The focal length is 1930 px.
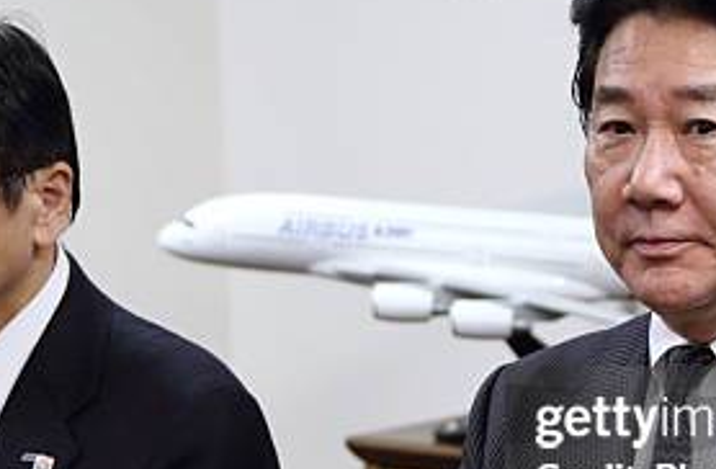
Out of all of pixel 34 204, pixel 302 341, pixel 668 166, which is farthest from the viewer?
pixel 302 341

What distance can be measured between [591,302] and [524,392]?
1.25m

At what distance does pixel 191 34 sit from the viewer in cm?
400

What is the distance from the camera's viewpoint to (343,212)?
314 centimetres

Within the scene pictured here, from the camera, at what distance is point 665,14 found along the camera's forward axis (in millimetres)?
1623

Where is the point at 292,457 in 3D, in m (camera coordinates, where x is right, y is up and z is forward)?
(-0.14, -0.46, 3.96)

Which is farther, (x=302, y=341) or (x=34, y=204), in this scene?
(x=302, y=341)

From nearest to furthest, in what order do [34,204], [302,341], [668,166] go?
[668,166] < [34,204] < [302,341]

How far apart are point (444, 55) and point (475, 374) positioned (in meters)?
0.60

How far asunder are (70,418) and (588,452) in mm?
499

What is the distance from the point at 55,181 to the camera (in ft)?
6.29

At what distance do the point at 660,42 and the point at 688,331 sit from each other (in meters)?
0.25

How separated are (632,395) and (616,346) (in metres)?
0.08

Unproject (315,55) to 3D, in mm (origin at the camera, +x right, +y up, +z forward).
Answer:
(-85, 357, 3853)

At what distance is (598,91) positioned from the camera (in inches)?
65.5

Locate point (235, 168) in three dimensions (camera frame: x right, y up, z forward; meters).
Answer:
(-0.26, 0.14, 4.03)

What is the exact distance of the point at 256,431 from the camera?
1860 mm

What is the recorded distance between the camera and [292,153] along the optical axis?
3914 mm

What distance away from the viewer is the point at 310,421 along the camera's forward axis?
393 cm

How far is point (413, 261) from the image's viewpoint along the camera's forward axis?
3.09 meters

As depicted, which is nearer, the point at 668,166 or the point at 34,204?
the point at 668,166

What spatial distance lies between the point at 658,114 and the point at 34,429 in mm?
666
